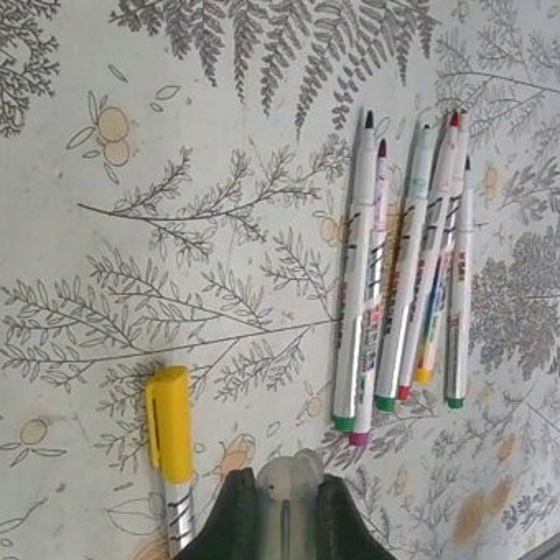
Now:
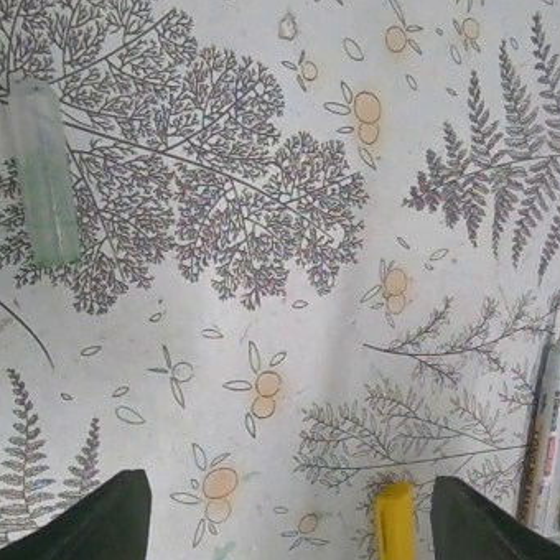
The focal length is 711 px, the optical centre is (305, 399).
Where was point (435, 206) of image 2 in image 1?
[156, 28]
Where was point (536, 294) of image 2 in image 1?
[295, 149]
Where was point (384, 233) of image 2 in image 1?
[89, 57]
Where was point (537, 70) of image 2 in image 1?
out of view
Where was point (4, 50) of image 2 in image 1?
out of view
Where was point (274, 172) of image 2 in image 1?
out of view
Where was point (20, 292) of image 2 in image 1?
out of view
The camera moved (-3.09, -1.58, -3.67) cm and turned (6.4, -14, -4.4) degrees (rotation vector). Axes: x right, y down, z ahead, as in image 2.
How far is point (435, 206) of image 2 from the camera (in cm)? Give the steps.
Match in image 1: (156, 28)
Lens distortion: small
Without the rotation = (156, 28) rotated by (-6.4, 14, 4.4) degrees = (359, 126)
Parallax in y = 126 - 206 = -80 px
Pixels from centre = 126 - 399 = -273 px
Depth = (focal length × move down - pixels from centre × move ahead) / parallax = (711 × (-1.58) - (-273) × (-3.67)) / (-80) = (-1123.38 - 1001.91) / (-80) = -2125.29 / (-80) = 26.6 cm
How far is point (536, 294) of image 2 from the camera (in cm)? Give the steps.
Match in image 1: (295, 149)
Lens distortion: small
Without the rotation = (295, 149) rotated by (-6.4, 14, 4.4) degrees = (486, 236)
Parallax in y = 236 - 294 = -58 px
Pixels from centre = 236 - 399 = -163 px
Depth = (focal length × move down - pixels from centre × move ahead) / parallax = (711 × (-1.58) - (-163) × (-3.67)) / (-58) = (-1123.38 - 598.21) / (-58) = -1721.59 / (-58) = 29.7 cm
